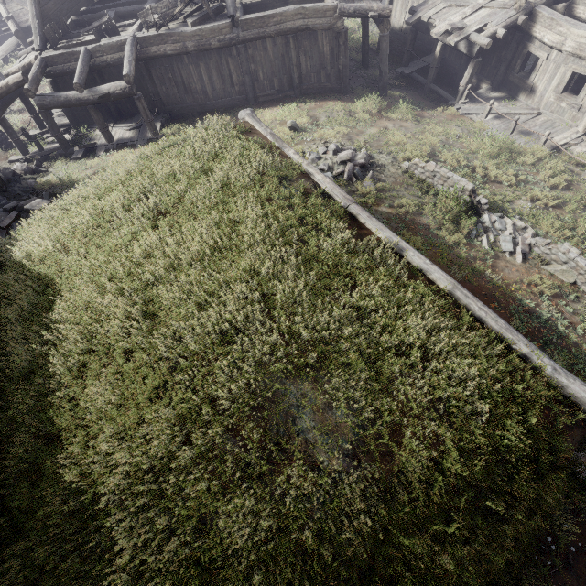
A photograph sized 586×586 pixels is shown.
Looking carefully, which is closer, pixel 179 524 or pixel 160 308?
pixel 179 524

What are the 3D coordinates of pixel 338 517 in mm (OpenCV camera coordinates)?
(410, 2033, 2650)

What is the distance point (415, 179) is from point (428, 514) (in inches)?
421

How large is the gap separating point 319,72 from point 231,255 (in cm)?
1523

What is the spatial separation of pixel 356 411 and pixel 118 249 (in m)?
3.98

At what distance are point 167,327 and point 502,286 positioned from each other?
8302 mm

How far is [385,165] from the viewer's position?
441 inches

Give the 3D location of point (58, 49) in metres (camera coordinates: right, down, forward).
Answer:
(-10.89, -11.27, 13.59)

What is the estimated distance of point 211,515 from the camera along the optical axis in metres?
2.75

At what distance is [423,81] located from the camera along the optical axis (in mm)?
16453

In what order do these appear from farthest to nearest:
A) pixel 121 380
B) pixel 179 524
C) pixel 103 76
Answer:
pixel 103 76 > pixel 121 380 > pixel 179 524

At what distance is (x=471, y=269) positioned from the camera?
821 centimetres

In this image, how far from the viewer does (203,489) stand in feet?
9.21

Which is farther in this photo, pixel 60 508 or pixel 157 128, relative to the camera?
pixel 157 128

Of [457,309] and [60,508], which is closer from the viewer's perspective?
[60,508]

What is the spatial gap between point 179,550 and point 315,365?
199cm

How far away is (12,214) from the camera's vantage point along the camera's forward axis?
10.5 metres

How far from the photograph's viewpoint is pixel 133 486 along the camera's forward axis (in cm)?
281

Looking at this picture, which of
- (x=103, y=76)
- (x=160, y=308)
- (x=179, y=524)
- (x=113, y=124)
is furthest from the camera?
(x=113, y=124)

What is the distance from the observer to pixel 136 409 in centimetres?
315

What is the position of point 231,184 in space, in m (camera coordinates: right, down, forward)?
(-1.03, -1.81, 4.88)

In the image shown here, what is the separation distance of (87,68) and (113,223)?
1396 cm

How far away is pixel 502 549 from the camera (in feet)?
10.5
